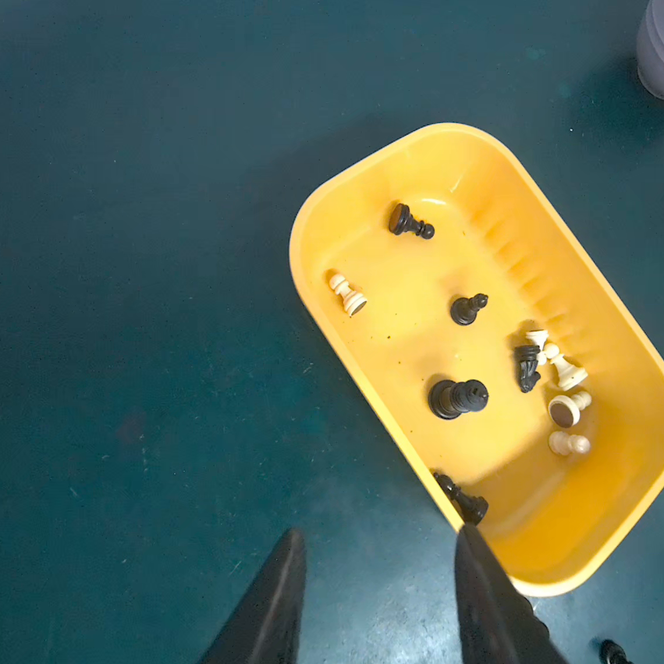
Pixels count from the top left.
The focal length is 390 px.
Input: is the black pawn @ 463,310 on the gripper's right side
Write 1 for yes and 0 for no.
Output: 1
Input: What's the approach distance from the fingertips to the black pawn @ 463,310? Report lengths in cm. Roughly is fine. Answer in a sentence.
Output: Moving straight along its axis, the tool tip reaches the level of the black pawn @ 463,310 after 19 cm.
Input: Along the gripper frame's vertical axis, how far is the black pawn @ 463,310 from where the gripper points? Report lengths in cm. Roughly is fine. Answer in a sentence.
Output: The TCP, moving up or down in the gripper frame to center on the black pawn @ 463,310, needs to go 2 cm down.
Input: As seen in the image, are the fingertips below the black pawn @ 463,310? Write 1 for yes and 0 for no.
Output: 1.
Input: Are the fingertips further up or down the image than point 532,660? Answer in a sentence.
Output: In the image, the fingertips appear further up.
